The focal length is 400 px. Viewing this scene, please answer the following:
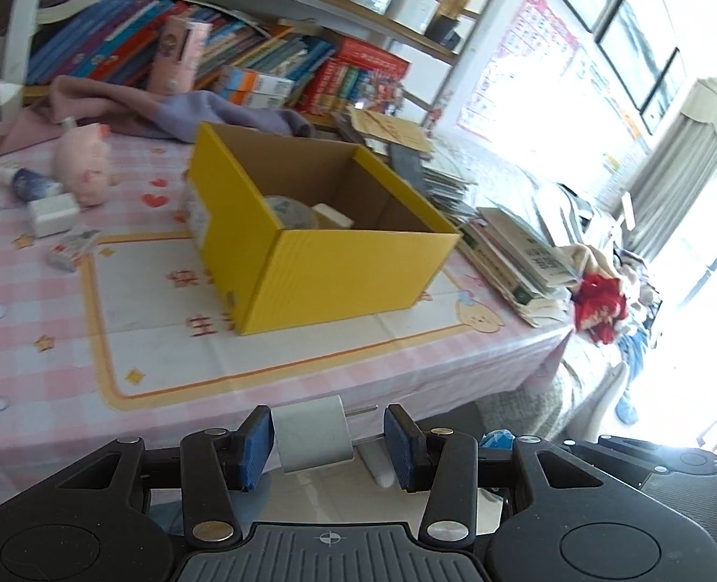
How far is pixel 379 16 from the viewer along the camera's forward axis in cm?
68.7

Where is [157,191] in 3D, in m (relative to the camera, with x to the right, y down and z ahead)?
(-0.254, -0.131, 0.455)

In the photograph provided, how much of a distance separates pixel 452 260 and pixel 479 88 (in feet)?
3.37

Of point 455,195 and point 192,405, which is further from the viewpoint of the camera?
point 455,195

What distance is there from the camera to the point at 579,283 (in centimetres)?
158.8

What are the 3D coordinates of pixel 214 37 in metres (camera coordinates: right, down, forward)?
(-0.266, -0.497, 0.626)

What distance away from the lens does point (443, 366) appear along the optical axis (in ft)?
1.48

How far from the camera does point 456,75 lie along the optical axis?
0.88m

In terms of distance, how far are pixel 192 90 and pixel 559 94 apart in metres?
1.66

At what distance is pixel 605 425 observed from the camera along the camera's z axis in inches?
63.38

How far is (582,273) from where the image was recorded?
5.307 feet

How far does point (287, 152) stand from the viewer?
477 millimetres

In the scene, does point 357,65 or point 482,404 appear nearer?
point 357,65

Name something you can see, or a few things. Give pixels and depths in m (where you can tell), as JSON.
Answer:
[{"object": "dark blue tube", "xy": [28, 184], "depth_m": 0.319}, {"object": "boxy white adapter", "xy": [52, 214], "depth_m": 0.309}, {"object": "small flat packet", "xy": [71, 251], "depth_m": 0.301}, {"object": "pale block", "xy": [331, 216], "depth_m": 0.501}, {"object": "round tin-like lid", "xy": [288, 210]}]

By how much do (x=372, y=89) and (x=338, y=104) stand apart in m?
0.14

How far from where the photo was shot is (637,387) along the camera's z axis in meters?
1.80

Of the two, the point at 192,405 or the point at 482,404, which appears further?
the point at 482,404

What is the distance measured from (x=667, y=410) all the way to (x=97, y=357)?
3.44 m
